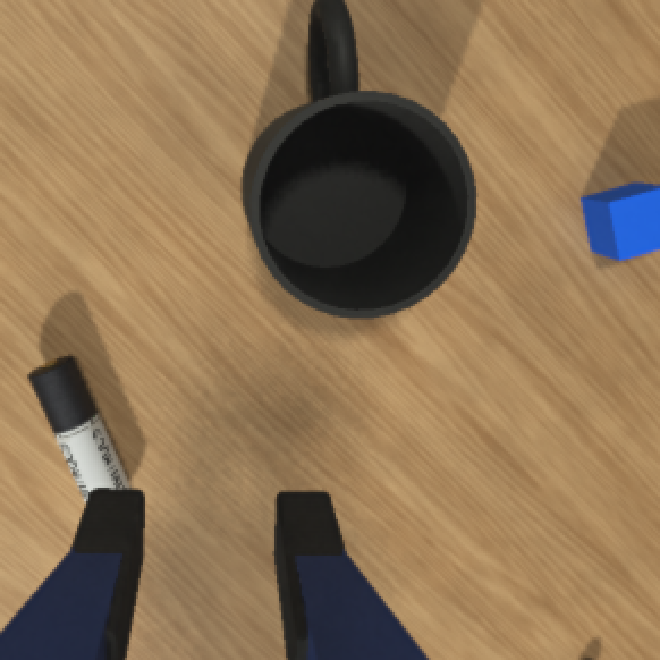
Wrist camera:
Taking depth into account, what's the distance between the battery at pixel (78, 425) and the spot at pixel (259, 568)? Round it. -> 0.12 m.
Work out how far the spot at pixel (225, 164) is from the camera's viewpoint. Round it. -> 0.33 m.
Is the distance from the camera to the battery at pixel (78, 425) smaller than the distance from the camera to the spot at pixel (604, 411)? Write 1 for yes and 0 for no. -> 1
